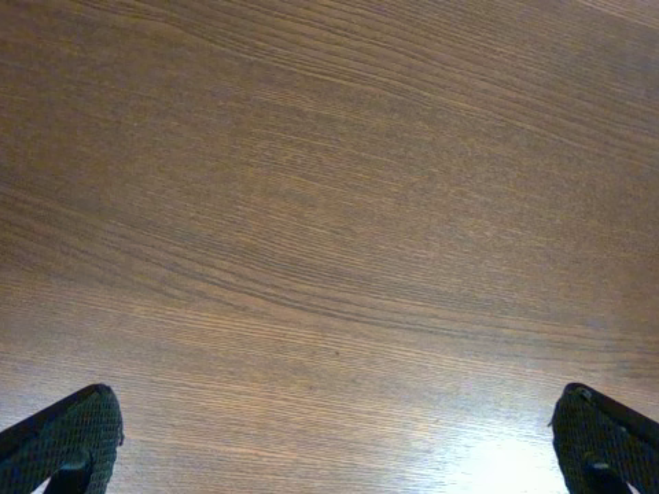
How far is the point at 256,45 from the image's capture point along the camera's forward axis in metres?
0.300

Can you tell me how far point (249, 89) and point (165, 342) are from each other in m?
0.180

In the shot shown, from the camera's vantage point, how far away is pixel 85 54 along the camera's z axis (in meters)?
0.287

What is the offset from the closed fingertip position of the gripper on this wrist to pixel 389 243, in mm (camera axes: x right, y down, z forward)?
(42, -36, 226)

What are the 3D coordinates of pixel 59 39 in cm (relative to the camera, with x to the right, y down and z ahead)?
(-17.0, -13.2, 28.4)

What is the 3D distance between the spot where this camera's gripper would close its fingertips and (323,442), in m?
0.256

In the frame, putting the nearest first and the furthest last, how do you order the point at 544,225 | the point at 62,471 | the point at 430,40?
the point at 62,471
the point at 430,40
the point at 544,225

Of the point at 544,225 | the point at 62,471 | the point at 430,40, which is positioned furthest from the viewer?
the point at 544,225

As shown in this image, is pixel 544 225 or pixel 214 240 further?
pixel 544 225

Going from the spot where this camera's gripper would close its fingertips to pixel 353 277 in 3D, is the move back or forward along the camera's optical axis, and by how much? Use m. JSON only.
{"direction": "forward", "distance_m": 0.225}

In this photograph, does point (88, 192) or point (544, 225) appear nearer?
point (88, 192)

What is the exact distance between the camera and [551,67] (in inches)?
12.93

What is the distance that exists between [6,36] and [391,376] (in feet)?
1.114

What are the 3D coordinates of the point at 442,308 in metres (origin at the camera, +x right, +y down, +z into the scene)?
(0.085, 0.046, 0.331)

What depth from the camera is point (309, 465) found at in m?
0.326

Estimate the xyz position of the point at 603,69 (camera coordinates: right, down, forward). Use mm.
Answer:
(211, -137, 334)

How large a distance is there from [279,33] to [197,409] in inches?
10.41

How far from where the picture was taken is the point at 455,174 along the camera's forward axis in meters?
0.324

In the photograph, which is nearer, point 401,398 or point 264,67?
point 264,67

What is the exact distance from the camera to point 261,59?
301 millimetres

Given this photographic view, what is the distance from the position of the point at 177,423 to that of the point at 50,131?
21.1cm

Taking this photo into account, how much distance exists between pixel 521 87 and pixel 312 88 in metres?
0.156

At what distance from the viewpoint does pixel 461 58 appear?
0.319 meters

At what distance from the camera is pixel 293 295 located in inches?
12.41

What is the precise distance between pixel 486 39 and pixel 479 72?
2.4cm

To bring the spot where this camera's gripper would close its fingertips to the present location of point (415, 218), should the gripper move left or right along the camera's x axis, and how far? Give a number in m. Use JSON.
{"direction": "right", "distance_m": 0.061}

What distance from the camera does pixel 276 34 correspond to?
11.86 inches
